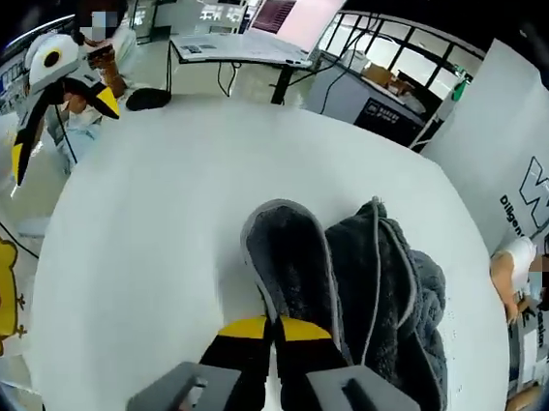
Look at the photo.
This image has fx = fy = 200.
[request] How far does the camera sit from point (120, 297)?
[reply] In camera coordinates, point (120, 297) has a depth of 0.137 m.
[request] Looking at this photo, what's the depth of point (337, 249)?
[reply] Point (337, 249) lies at roughly 0.195 m from the camera.
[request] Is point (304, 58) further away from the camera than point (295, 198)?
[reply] yes
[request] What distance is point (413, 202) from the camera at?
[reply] The distance from the camera to point (413, 202) comes out to 0.392 m.
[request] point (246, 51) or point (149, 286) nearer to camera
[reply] Between point (246, 51) and point (149, 286), the one more in the foreground is point (149, 286).
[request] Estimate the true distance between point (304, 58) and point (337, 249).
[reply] Measured in 3D, the distance from point (304, 58) to point (337, 249) is 0.381 m.
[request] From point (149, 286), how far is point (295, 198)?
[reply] The Euclidean distance from point (149, 286) to point (295, 198) measures 0.209 m.
